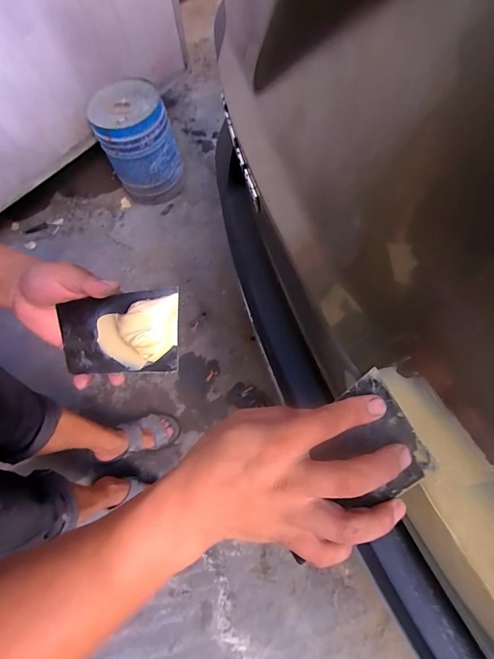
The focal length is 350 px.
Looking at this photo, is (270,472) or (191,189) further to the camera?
(191,189)

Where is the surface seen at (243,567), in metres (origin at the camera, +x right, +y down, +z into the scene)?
(-0.008, 0.648, 0.951)

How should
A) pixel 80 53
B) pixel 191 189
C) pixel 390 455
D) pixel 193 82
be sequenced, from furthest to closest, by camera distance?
pixel 193 82 > pixel 191 189 > pixel 80 53 > pixel 390 455

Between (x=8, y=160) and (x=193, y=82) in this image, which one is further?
(x=193, y=82)

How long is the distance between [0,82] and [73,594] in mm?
1355

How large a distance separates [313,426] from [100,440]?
828mm

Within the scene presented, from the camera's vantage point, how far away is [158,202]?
1.41 m

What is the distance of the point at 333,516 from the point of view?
0.709 ft

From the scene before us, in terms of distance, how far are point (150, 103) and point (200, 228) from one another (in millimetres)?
430

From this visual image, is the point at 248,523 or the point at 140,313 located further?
the point at 140,313

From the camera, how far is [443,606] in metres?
0.34

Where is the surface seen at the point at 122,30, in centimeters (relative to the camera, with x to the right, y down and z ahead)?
(-39.8, -95.4, 111.3)

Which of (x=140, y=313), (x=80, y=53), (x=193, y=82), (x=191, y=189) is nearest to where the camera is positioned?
(x=140, y=313)

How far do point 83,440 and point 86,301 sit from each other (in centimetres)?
67.9

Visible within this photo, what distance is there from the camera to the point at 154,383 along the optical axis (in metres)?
1.15

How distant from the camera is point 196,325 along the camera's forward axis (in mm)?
1209

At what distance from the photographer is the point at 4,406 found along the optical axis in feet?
2.04

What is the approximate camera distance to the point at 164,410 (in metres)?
1.09

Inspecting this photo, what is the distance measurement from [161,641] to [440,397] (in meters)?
1.02

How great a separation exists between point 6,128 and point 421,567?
1.49 m

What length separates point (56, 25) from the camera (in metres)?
1.04

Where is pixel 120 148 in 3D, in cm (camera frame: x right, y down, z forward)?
(-42.8, -61.2, 118.2)

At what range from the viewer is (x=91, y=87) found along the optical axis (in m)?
1.19
